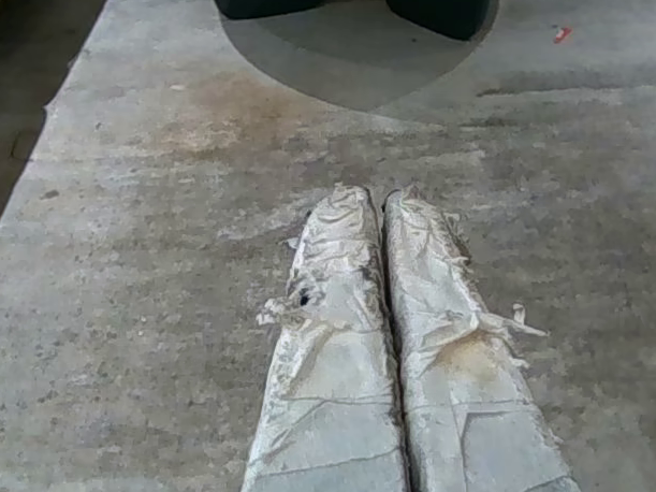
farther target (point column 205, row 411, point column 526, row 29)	point column 526, row 29
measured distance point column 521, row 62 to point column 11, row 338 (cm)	100.9
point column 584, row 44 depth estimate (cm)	135.7
